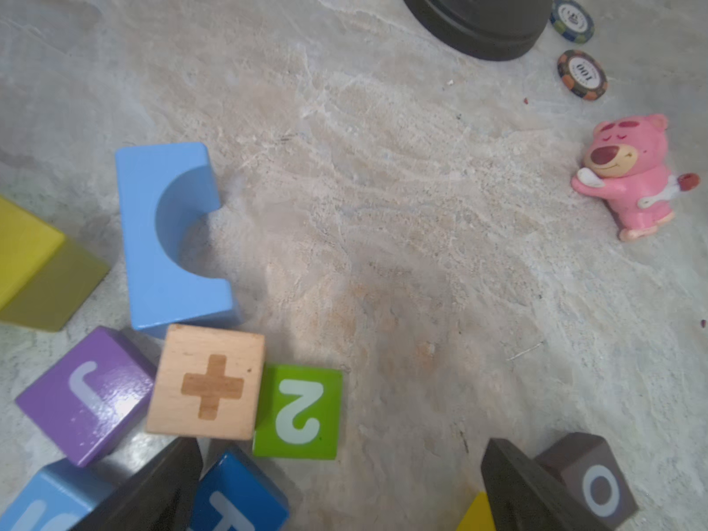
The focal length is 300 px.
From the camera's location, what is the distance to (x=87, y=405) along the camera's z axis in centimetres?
8.9

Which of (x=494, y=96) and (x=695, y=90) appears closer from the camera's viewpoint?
(x=494, y=96)

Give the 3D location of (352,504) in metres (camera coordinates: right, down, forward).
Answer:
(-0.001, 0.089, 0.115)

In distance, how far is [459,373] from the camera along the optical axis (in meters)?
0.15

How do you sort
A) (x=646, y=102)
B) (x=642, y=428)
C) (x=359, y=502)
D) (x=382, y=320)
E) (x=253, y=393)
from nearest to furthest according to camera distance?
(x=253, y=393), (x=359, y=502), (x=382, y=320), (x=642, y=428), (x=646, y=102)

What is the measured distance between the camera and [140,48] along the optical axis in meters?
0.15

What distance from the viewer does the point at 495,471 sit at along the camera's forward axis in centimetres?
8.9

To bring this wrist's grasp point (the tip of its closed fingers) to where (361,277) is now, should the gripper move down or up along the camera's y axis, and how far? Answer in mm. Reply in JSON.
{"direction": "up", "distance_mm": 49}

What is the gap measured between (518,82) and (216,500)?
0.28 m

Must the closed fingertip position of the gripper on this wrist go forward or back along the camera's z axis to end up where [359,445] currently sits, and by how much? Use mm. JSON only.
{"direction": "forward", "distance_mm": 30}

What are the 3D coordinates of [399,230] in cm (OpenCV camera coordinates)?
(2.3, -1.7, 15.9)

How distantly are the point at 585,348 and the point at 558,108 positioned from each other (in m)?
0.15

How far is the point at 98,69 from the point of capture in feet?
0.46

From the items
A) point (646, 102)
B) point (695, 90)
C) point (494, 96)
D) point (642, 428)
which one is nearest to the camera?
point (642, 428)

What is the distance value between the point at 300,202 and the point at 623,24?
1.075 ft

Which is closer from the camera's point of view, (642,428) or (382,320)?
(382,320)

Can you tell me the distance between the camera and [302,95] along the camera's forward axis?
168 mm

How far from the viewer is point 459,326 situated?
15.3 centimetres

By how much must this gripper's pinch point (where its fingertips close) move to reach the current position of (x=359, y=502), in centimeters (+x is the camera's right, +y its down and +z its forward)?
(0.6, 3.4, 2.3)

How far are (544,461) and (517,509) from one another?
0.229 ft

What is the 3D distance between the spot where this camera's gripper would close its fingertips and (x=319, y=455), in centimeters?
1.3

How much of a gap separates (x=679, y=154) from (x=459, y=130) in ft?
0.62

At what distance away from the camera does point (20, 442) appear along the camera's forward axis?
0.09m

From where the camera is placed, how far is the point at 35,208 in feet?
0.38

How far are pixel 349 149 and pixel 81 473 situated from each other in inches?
6.56

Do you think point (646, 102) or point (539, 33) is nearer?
point (539, 33)

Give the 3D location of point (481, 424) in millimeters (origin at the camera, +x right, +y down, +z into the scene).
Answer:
(59, 70, 140)
